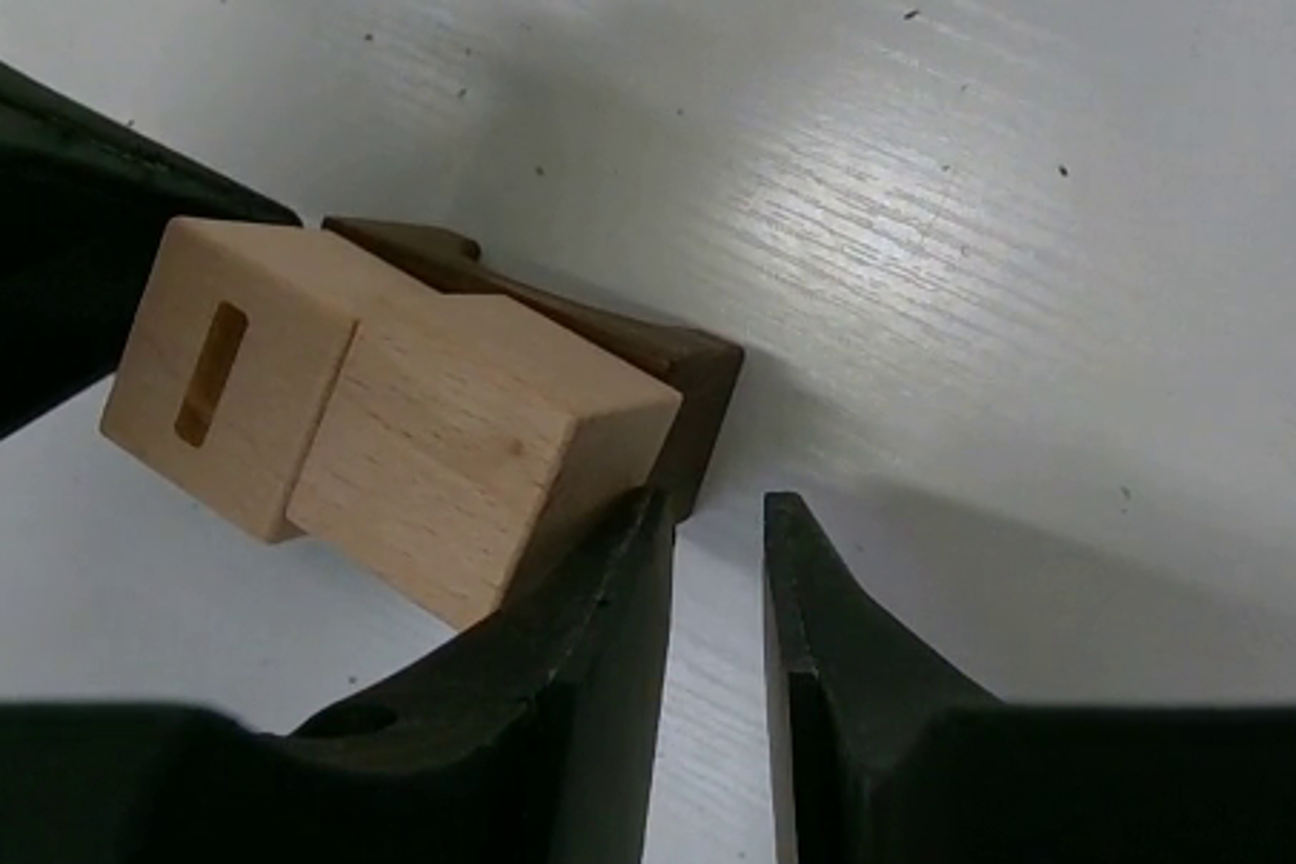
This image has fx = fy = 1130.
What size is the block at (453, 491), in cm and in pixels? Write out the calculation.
True span ≈ 3.7 cm
Edges: (399, 590), (547, 322)
Span in the image = √((547 − 399)² + (590 − 322)²) = 306 px
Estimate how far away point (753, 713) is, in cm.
17.8
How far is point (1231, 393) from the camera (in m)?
0.153
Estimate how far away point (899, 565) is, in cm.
16.9
